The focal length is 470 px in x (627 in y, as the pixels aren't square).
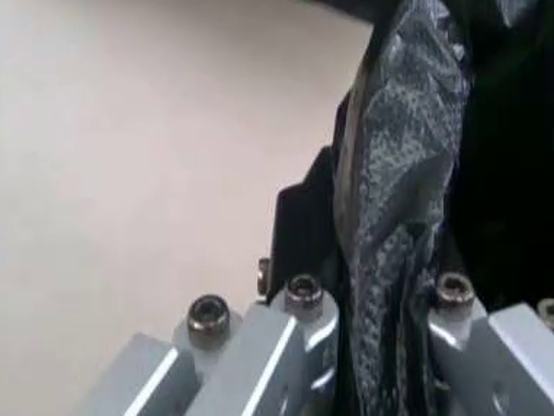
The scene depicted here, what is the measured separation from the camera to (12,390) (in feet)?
1.357

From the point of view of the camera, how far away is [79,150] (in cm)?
35.8

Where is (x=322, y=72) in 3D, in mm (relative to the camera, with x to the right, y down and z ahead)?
(41, -88, 404)

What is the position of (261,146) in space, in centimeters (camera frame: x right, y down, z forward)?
(-1.2, -4.0, 41.0)

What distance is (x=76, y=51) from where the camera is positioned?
0.331m

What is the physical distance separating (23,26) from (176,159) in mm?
127

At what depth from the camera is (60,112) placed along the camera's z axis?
34.3cm

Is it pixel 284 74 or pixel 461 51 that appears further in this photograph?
pixel 284 74

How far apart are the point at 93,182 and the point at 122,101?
54 mm

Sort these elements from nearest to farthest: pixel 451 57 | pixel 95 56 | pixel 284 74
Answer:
pixel 451 57, pixel 95 56, pixel 284 74

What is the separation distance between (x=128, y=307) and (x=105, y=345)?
0.112ft

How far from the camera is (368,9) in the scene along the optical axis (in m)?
0.331

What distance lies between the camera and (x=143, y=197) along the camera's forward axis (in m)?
0.390

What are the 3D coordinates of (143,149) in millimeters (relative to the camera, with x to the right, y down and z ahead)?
(-103, -34, 375)

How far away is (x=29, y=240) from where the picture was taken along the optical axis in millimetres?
370

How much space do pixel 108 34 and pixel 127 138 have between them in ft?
0.201

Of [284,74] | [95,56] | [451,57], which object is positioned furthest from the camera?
[284,74]

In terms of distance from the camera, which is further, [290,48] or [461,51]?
[290,48]

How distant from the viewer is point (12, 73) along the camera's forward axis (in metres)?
0.323

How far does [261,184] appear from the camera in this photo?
425mm

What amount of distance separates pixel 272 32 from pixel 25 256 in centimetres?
23.0

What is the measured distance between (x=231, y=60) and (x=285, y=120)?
0.210 feet

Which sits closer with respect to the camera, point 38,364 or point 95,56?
point 95,56
